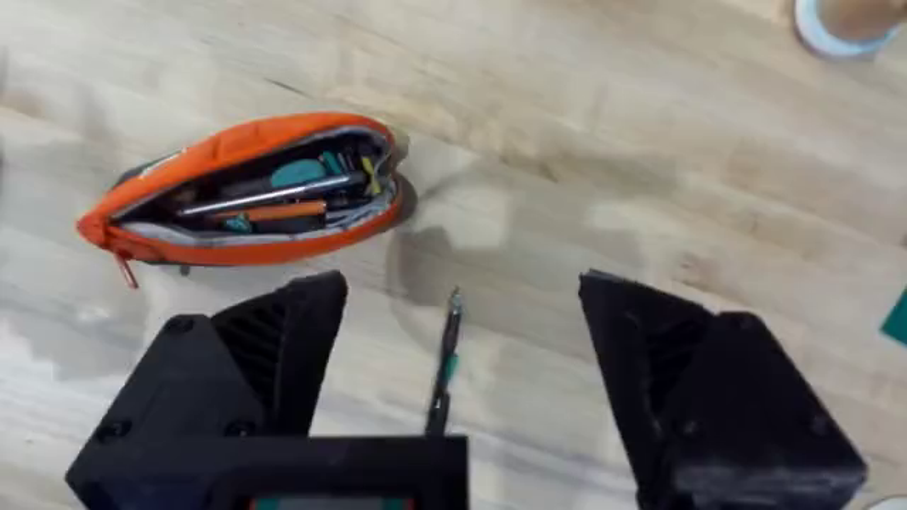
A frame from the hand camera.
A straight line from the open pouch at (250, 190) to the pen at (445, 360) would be 0.207 m long.
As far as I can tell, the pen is 0.438 m from the camera.
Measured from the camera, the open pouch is 0.393 m away.
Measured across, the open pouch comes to 0.093 m.
